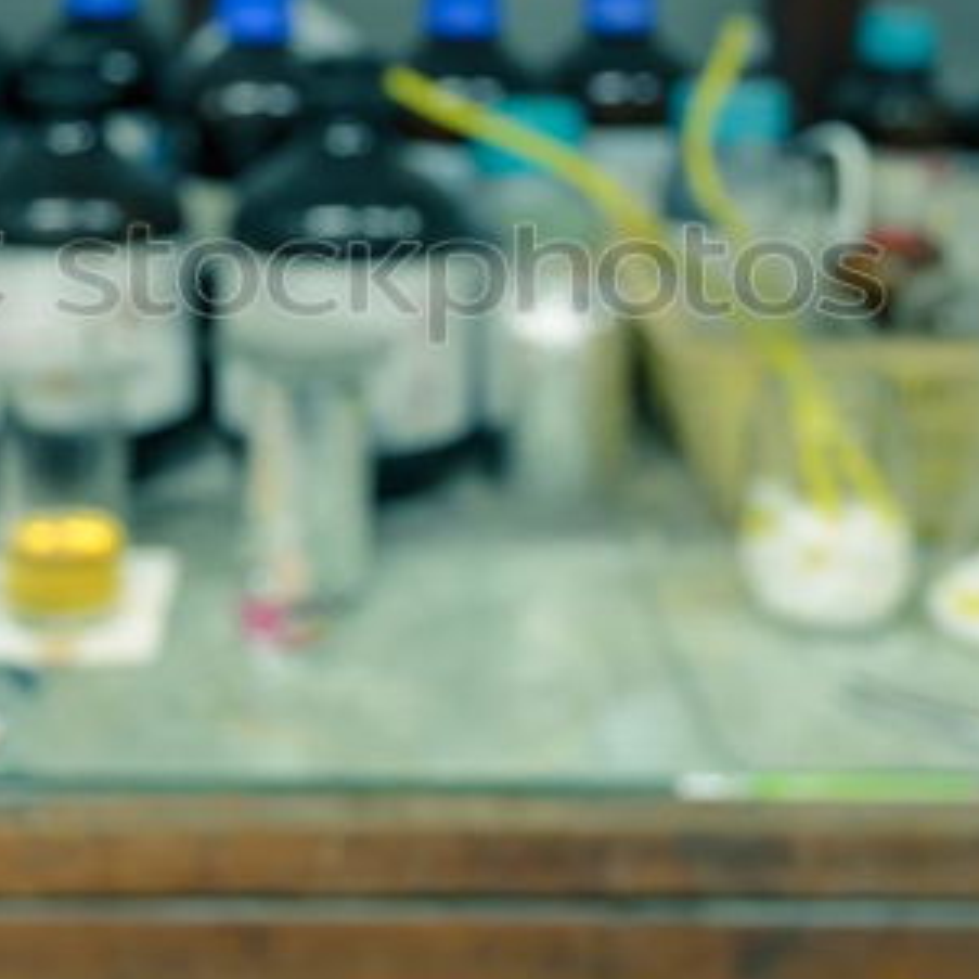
What's the depth to the yellow plastic tubing at x=635, y=219? A rough figure will do. Write numbers in words.

One hundred sixty-nine centimetres.

quick q: the spot at x=668, y=284 under 81 centimetres from the cam?

No.

Quick one: the spot at x=43, y=235 or the spot at x=970, y=821, which is farther out from the camera?

The spot at x=43, y=235.

